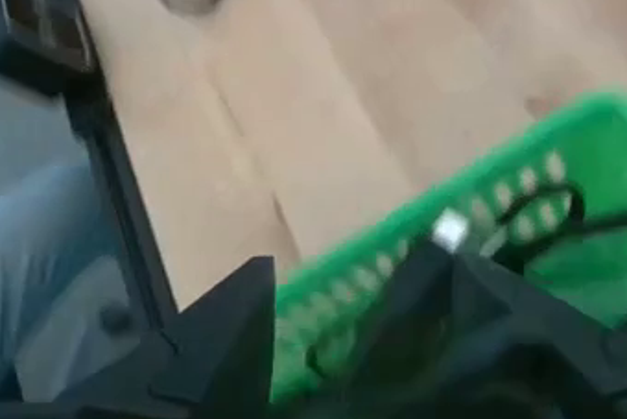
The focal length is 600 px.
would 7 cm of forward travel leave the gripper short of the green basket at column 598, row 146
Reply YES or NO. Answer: NO
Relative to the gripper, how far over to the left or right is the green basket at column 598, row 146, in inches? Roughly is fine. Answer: right by 2 in
